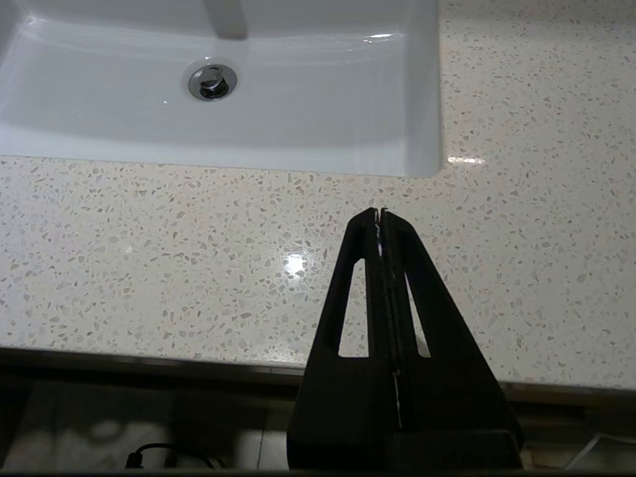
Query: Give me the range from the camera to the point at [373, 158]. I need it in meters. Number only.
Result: 0.411
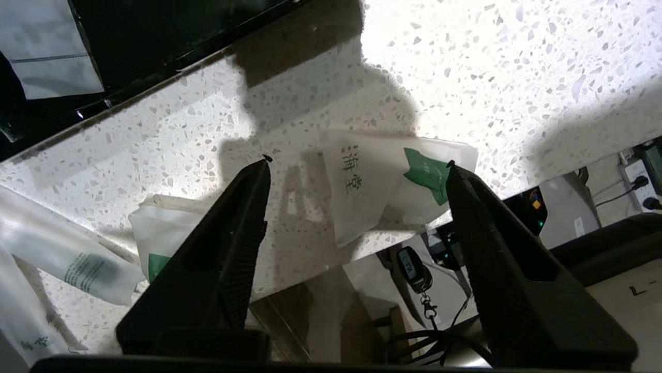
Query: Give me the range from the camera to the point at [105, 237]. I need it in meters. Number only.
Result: 0.215
